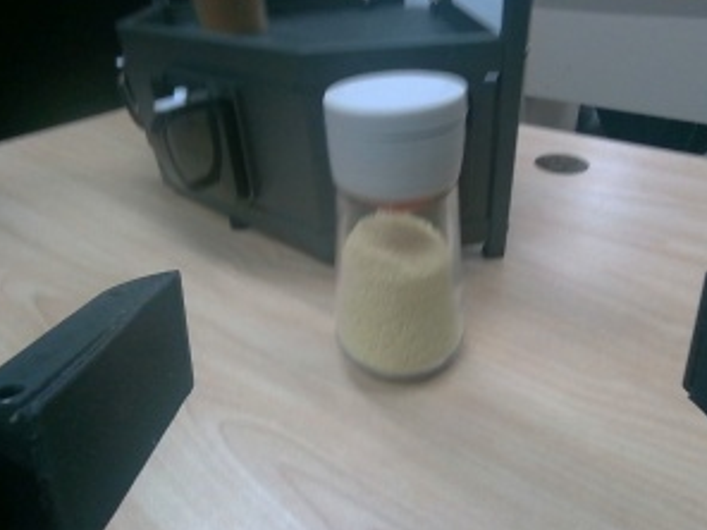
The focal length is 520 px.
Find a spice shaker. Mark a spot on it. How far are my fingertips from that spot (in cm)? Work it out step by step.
Where the fingertips would meet: pixel (430, 293), depth ~ 11.2 cm
Spice shaker: pixel (392, 111), depth ~ 19.9 cm
Ahead = object depth - fingertip depth = 19.9 - 11.2 = 8.7 cm
Right of the fingertips ~ -0.8 cm
Down from the fingertips ~ -6.4 cm
Total distance = sqrt(ahead**2 + right**2 + down**2) = sqrt(8.7**2 + (-0.8)**2 + (-6.4)**2) = 10.8 cm
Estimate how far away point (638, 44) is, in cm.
141.2
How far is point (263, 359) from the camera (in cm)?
29.6
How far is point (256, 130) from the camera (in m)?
0.350
